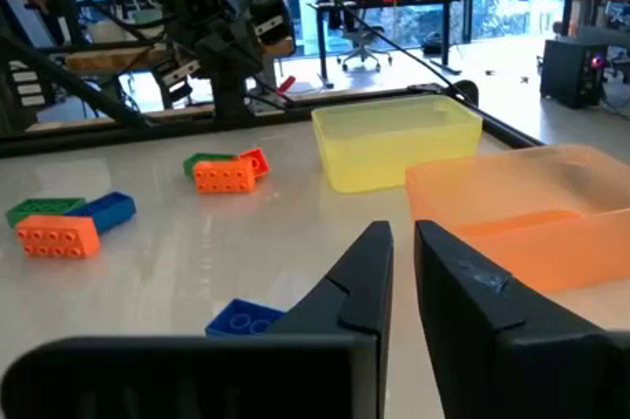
[request] Turn this picture through a full turn: is the green block @ (48, 205) then on the right or left of it?
[reply] Left
[request] If a laser pointer held at the blue block @ (244, 318) put its dot on the green block @ (48, 205), in which direction across the image was it shining, left or right?
[reply] Left
[request] To start with the leftmost of the two items in the image, which should the arm pick up, the blue block @ (244, 318) or the orange block @ (55, 235)?
[reply] The orange block
[request] If I pad the canvas so the orange block @ (55, 235) ends up centred, which side needs the extra padding, right or left?
[reply] Left
[request] Were the two exactly the same model, which would appear tinier in this gripper's view, the blue block @ (244, 318) or the green block @ (48, 205)?
[reply] The green block
